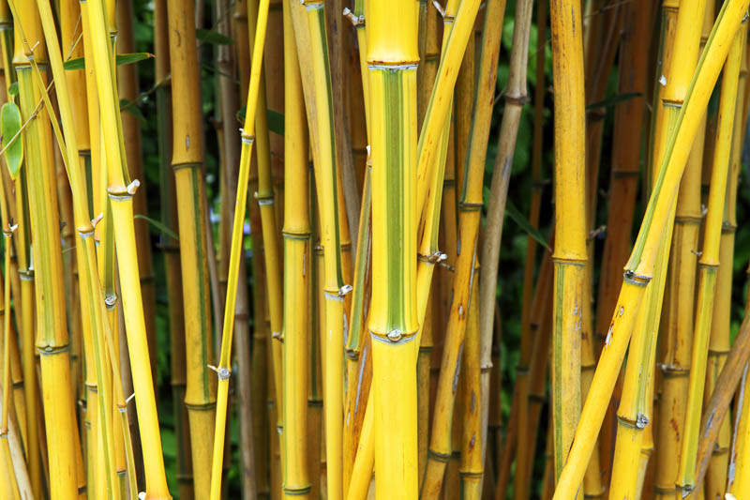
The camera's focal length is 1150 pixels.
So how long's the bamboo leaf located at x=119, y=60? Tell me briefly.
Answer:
Approximately 13 centimeters.
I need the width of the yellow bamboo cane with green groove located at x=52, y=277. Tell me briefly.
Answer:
Best guess: 3 centimeters.
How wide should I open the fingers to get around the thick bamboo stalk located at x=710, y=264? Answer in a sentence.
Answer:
I'd say 3 centimeters.
